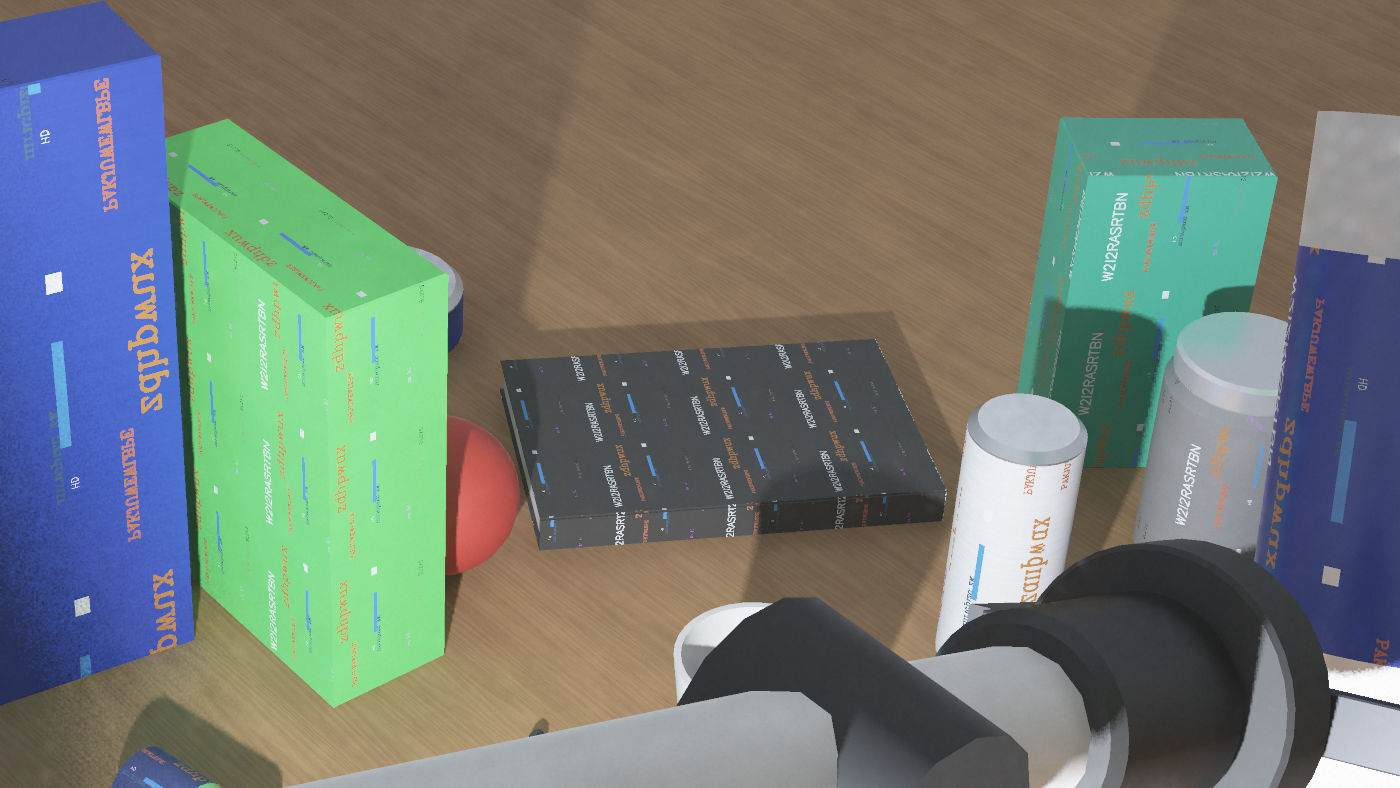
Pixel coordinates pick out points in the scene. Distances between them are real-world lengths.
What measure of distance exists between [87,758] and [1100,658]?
2.127 ft

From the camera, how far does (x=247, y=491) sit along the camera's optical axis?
1152 millimetres

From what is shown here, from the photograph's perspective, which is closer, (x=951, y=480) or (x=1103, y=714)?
(x=1103, y=714)

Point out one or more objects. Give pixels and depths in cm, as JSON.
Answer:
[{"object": "box", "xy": [308, 414], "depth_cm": 108.4}]

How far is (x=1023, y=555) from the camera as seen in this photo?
1152 millimetres

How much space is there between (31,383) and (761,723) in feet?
2.068

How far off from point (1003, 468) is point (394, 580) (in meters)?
0.271

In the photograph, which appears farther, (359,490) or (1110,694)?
(359,490)

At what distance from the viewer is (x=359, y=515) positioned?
1112 millimetres

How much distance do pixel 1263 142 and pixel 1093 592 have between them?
106.0cm

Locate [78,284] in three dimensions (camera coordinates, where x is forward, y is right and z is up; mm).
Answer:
(1058, -253, 45)

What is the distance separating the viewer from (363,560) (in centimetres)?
112.7

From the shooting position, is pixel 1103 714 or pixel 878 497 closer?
pixel 1103 714

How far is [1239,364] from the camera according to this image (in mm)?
1216

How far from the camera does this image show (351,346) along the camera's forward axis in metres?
1.062

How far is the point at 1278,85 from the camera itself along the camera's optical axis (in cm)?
173.6

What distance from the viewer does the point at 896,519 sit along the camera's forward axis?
129.9 cm

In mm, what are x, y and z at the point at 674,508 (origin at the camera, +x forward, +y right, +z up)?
(1268, -12, -56)
